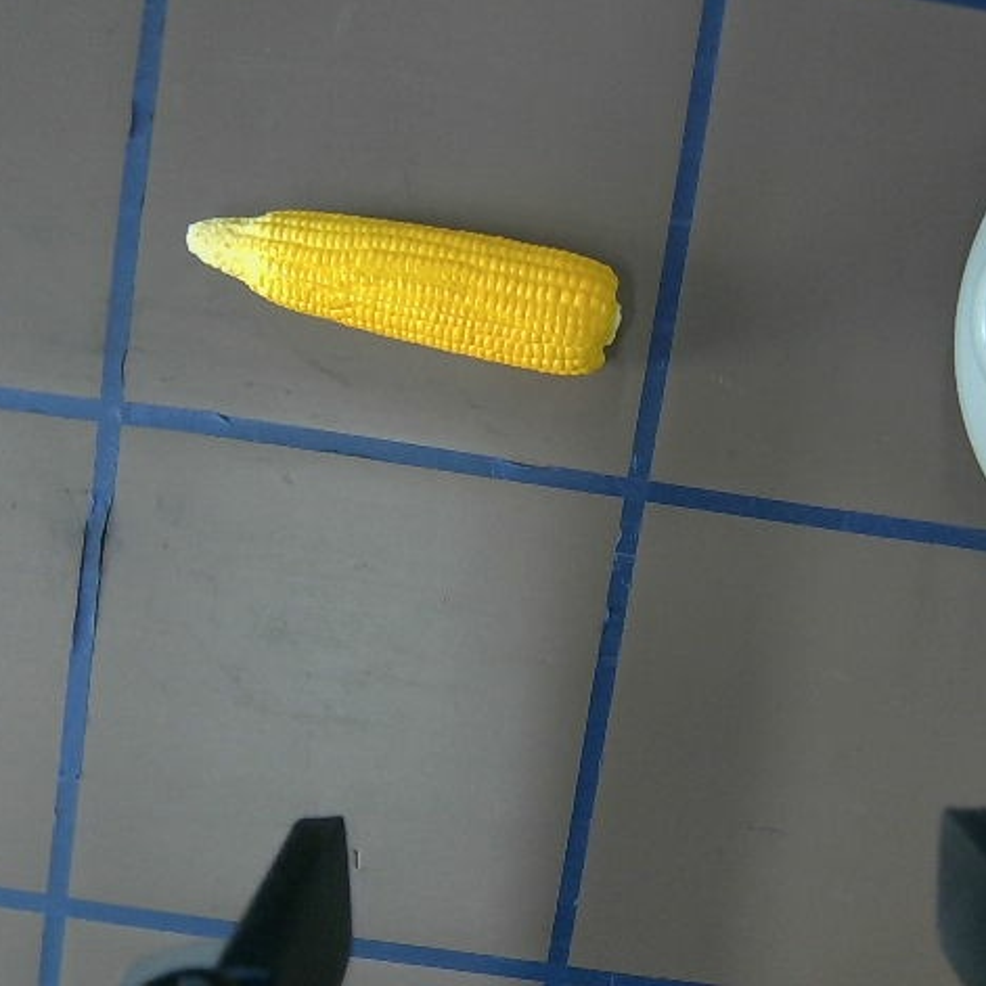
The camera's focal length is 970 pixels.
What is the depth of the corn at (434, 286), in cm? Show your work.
Physical size ≈ 18.4 cm
Opposite edges: (186, 237), (619, 324)
Size in pixels = √((619 - 186)² + (324 - 237)²) = 442 px
Distance = focal length × physical size / size in pixels = 970 × 18.4 / 442 = 40.4 cm
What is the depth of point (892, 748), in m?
0.456
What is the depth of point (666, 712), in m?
0.453
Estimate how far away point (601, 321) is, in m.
0.394
